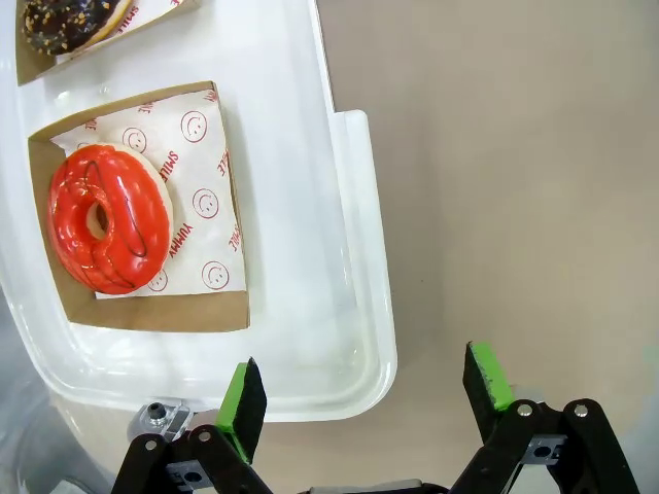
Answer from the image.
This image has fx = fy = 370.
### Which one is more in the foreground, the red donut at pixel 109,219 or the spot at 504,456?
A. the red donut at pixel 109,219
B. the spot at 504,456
B

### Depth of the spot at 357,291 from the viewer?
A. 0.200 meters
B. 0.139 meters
A

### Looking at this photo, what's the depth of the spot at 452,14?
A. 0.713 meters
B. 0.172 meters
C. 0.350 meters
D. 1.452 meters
B

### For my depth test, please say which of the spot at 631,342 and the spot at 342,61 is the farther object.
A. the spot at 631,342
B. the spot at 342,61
A

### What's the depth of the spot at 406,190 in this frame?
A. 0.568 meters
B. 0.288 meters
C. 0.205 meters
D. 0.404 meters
C

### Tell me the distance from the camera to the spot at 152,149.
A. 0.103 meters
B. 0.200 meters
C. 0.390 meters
B

